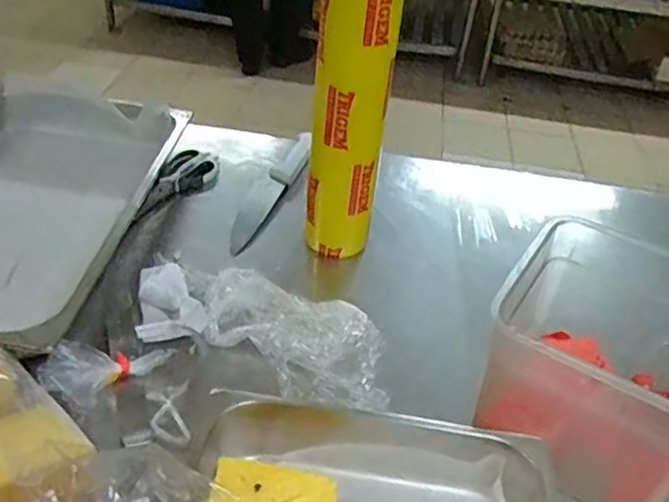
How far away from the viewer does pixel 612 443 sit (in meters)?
0.651

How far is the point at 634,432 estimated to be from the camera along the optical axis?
2.095ft

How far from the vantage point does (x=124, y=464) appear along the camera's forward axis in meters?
0.569

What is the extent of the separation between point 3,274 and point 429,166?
0.699 m

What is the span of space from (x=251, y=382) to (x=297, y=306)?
0.351ft

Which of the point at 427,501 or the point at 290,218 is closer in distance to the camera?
the point at 427,501

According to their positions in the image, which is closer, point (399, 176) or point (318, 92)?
point (318, 92)

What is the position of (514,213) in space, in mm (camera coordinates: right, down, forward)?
(291, -61, 1081)

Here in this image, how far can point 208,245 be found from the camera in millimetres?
943

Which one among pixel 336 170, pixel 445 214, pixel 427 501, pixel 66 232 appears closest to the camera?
pixel 427 501

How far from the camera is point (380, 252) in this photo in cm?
97.0

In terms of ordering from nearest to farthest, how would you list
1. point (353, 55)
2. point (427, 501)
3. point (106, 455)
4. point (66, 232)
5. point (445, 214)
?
point (106, 455)
point (427, 501)
point (353, 55)
point (66, 232)
point (445, 214)

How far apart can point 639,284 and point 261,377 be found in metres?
0.443

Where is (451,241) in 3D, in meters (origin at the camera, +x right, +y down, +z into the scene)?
(0.176, -0.014, 1.005)

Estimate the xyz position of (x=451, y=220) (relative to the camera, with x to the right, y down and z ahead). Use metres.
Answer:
(0.183, -0.048, 1.046)

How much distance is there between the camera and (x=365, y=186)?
878 mm

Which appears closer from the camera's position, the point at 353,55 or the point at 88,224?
the point at 353,55

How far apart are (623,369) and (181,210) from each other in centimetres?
64.3

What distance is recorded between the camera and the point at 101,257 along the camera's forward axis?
79.1 cm

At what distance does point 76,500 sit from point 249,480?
5.40 inches

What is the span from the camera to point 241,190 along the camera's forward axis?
1.050 meters

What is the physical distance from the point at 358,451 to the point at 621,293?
0.356 metres

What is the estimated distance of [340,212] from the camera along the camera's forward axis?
0.901m
